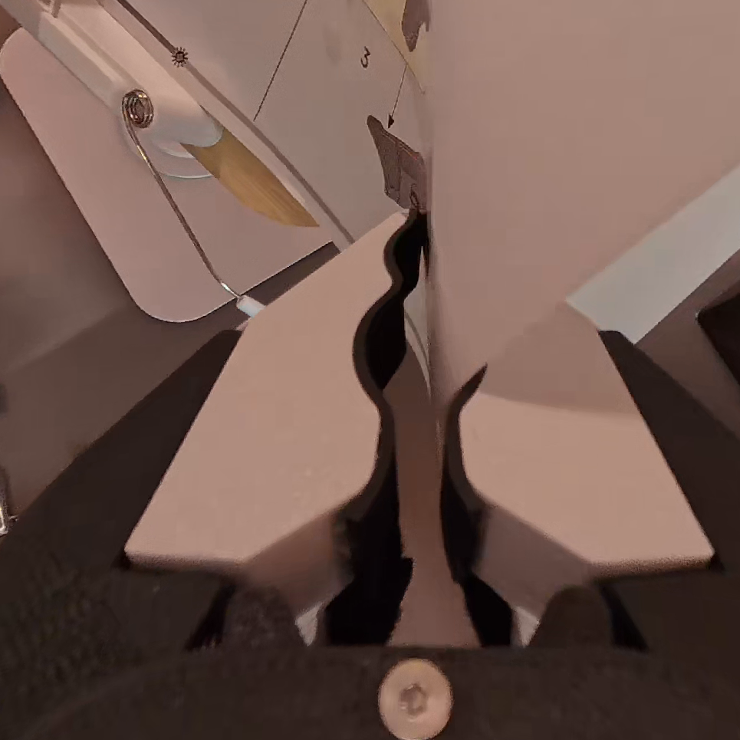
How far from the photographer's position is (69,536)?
72 millimetres

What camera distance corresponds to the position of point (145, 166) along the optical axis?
369 mm

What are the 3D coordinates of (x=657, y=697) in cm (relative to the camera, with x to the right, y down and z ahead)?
(2.4, 2.6, 5.3)

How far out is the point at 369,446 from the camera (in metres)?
0.08

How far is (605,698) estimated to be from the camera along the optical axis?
5.3 cm

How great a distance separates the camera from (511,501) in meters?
0.07

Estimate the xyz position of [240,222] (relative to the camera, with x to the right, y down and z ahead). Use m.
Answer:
(-0.075, -0.090, 0.363)

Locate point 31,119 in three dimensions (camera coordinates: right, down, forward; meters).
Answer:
(-0.203, -0.155, 0.372)

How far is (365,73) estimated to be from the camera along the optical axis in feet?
0.51

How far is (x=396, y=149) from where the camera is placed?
16.0cm

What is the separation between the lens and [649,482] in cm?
7.2

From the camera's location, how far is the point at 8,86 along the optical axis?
376 mm
